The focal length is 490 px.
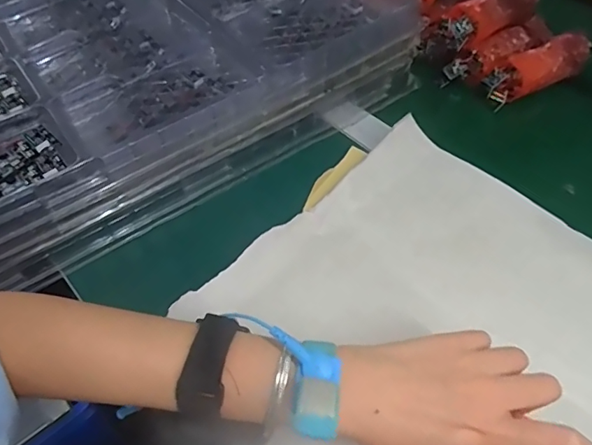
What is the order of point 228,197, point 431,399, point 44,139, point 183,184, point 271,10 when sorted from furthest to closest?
point 271,10 > point 228,197 > point 183,184 > point 44,139 > point 431,399

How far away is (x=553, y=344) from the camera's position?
381 millimetres

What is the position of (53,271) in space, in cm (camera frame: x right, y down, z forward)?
(-20.3, 4.1, 38.8)

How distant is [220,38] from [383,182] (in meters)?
0.21

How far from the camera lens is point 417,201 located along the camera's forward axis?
443 millimetres

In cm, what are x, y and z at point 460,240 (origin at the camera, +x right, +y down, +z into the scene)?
(13.6, 1.5, 42.6)

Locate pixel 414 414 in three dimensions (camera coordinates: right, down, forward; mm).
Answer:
(61, 101, 267)

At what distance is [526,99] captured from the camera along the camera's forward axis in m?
0.57

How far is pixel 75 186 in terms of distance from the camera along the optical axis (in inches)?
14.19

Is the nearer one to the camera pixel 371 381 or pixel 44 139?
pixel 371 381

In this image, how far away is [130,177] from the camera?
384 millimetres

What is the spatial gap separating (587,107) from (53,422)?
786 mm

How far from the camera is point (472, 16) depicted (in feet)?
1.73

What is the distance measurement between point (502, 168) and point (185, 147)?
1.232 feet

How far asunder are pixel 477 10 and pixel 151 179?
0.38 meters

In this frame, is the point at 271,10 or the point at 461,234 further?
the point at 271,10

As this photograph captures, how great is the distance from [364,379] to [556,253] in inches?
9.10

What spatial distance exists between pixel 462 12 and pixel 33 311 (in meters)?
0.50

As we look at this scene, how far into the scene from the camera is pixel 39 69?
1.510 feet

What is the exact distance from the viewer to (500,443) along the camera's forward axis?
0.867ft

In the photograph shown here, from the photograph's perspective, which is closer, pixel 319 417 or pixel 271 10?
pixel 319 417

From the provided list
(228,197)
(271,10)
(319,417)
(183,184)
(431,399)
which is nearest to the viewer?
(319,417)

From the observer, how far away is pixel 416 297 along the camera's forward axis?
1.311 feet
